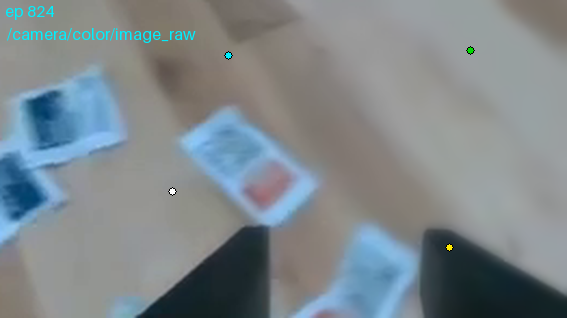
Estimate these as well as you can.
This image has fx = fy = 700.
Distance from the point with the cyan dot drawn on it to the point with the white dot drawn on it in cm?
approx 8.2 cm
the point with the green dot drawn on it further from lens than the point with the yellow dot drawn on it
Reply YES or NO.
YES
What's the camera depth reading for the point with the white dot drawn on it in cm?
Somewhere near 31.2 cm.
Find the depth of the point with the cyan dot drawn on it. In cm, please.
The camera is 35.4 cm from the point with the cyan dot drawn on it.
